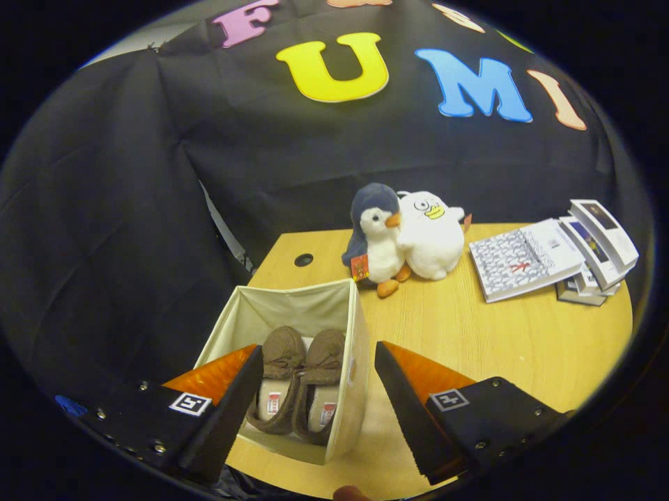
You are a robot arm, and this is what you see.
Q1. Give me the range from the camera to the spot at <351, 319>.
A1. 247 mm

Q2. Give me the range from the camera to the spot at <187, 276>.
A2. 716 mm

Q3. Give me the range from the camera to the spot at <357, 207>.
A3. 396 mm

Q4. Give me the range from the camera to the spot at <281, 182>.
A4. 747 mm

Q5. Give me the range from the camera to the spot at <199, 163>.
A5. 725 mm

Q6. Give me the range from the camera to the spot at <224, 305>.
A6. 861 mm

